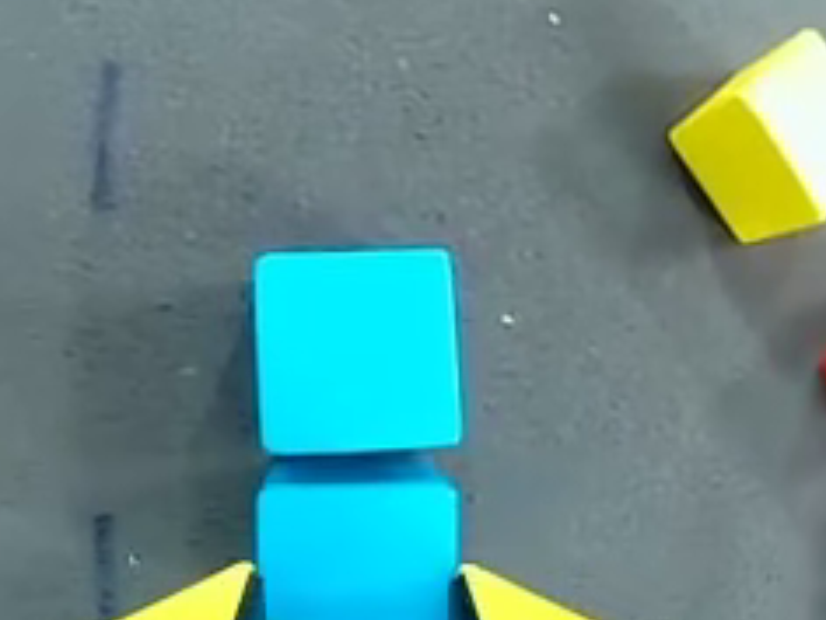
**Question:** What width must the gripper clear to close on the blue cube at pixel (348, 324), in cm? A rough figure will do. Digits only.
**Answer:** 3

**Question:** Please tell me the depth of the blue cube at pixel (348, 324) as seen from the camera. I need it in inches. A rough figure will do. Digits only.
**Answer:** 4

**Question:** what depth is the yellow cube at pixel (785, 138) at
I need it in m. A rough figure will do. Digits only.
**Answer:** 0.12

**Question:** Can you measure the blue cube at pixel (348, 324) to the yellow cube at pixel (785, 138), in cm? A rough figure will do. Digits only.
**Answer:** 9

